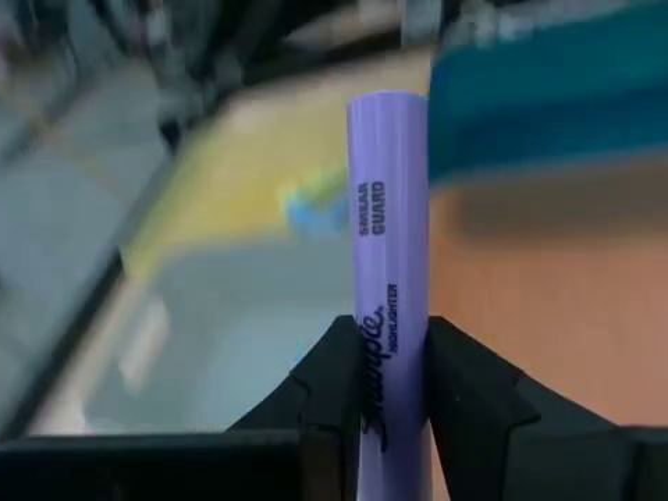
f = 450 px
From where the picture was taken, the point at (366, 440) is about 9.2 cm away.
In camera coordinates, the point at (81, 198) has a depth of 271.4 cm.
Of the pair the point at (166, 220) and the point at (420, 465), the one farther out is the point at (166, 220).
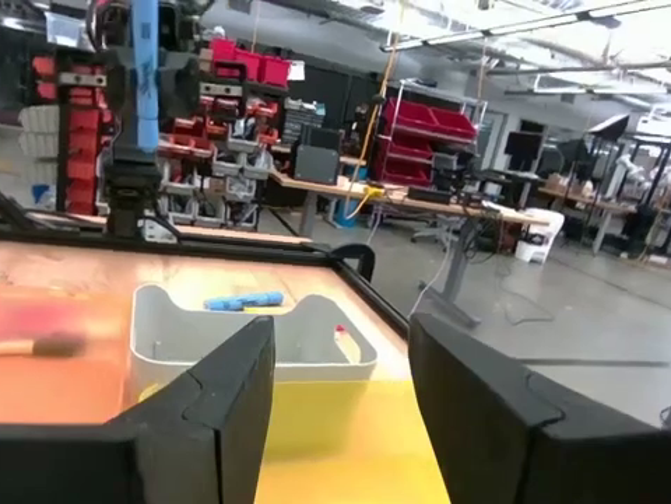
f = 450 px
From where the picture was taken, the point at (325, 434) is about 34.9 cm away.
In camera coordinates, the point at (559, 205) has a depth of 618.4 cm.
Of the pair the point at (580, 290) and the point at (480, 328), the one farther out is the point at (580, 290).
